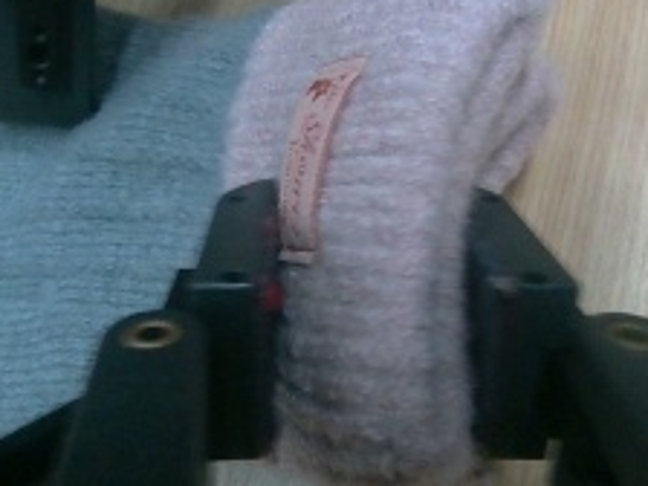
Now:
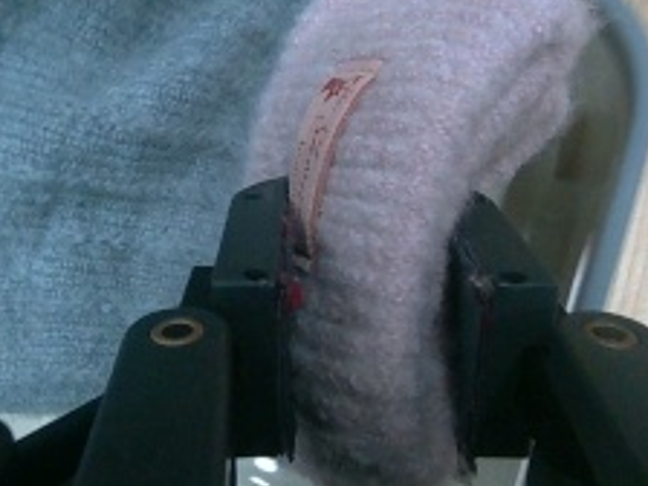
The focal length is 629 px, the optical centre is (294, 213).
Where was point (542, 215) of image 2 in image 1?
out of view
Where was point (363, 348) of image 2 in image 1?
moved
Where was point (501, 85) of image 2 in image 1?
moved
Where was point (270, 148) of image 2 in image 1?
moved
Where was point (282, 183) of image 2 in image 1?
moved
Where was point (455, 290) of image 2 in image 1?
on the gripper
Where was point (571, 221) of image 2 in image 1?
out of view
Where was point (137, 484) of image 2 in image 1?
on the gripper
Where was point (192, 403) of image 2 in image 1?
on the gripper
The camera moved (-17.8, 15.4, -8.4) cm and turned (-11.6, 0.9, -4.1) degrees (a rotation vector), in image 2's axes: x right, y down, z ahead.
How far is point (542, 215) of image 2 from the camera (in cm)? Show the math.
Same point in image 1: out of view, so can't triangulate
Depth: about 20.6 cm
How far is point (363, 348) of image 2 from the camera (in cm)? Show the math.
Same point in image 1: it moved, so can't triangulate
Depth: about 8.1 cm
